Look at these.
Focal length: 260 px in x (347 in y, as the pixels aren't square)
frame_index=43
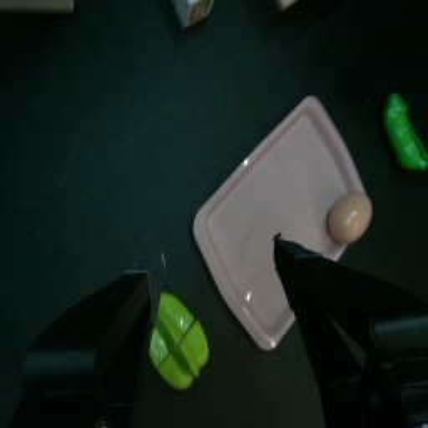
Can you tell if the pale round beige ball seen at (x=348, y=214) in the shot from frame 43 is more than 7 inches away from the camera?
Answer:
yes
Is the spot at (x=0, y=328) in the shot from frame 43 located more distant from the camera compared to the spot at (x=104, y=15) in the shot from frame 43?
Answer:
no
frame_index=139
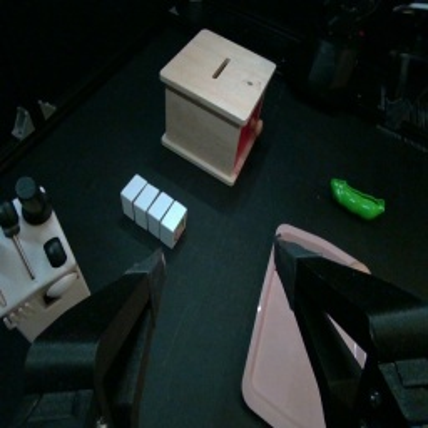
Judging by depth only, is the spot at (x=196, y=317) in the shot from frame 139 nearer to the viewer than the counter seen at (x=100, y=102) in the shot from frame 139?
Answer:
yes
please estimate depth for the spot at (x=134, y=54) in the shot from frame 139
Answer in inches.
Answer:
25.0 inches
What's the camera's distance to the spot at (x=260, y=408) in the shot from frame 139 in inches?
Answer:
12.4 inches
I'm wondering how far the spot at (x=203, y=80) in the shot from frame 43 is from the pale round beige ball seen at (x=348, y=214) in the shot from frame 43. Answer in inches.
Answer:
9.2 inches
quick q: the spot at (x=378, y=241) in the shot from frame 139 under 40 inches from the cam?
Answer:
yes
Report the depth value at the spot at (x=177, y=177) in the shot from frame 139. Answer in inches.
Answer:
18.7 inches
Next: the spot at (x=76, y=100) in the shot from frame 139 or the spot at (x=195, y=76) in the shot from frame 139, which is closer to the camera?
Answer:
the spot at (x=195, y=76) in the shot from frame 139
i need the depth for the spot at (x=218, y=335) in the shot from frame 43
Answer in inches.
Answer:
12.7 inches
